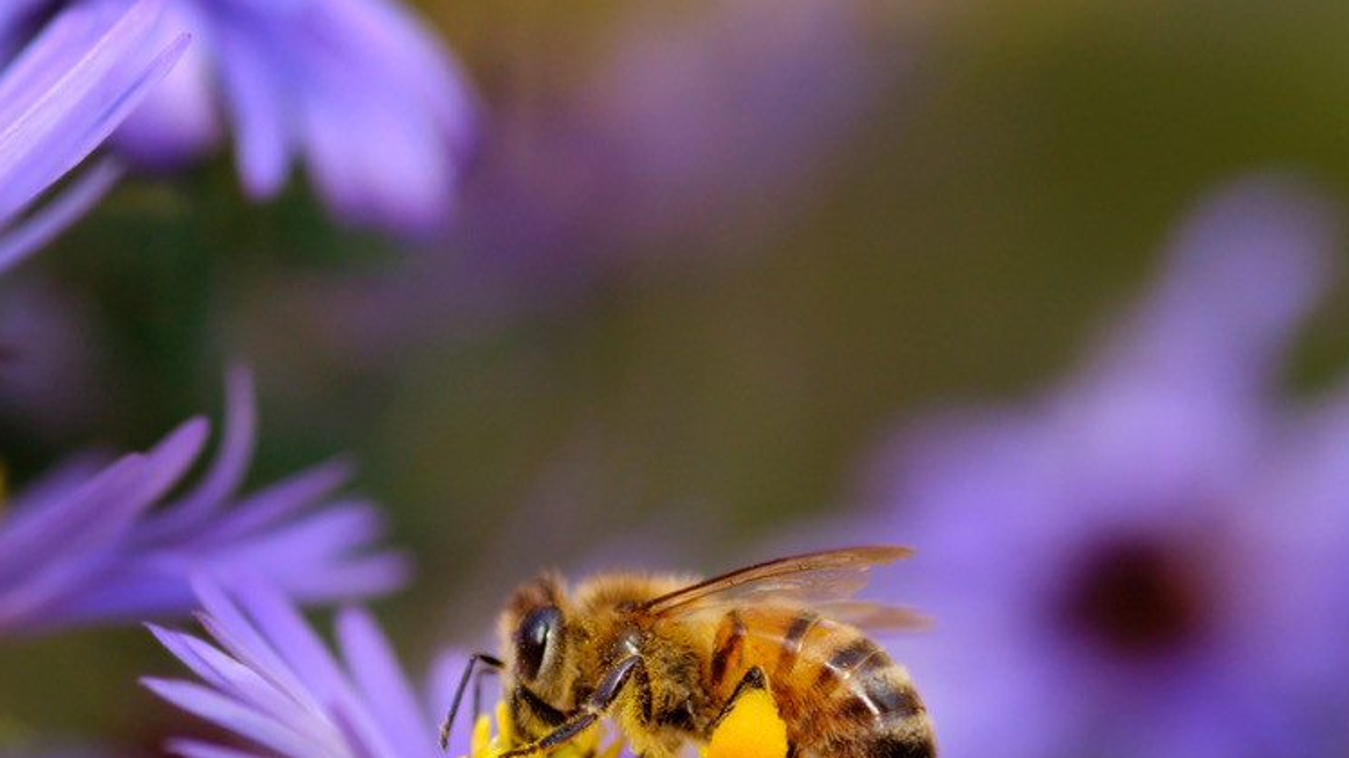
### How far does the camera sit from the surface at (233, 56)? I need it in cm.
11.2

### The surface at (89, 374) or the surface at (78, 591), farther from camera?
surface at (89, 374)

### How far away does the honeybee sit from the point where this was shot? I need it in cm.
10.4

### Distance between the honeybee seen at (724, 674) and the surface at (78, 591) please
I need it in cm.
2.2

